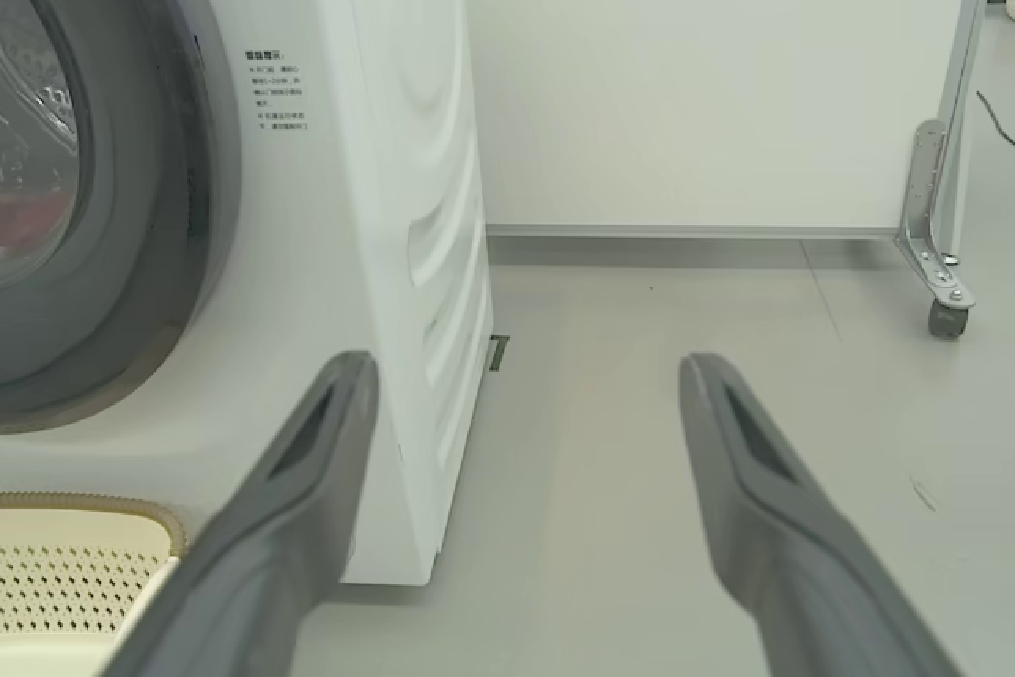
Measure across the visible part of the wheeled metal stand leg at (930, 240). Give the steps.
Physical span ≈ 24.7 cm
Opposite edges: (915, 138), (945, 338)
Span in the image = √((945 - 915)² + (338 - 138)²) = 202 px
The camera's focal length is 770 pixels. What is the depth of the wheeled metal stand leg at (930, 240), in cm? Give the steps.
Distance from the camera = focal length × physical span / span in the image = 770 × 24.7 / 202 = 94.2 cm
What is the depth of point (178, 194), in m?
0.413
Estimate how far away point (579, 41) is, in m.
0.896
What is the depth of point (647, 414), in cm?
80.5
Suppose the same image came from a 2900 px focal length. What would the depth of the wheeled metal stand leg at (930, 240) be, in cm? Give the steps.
Distance from the camera = focal length × physical span / span in the image = 2900 × 24.7 / 202 = 354.6 cm
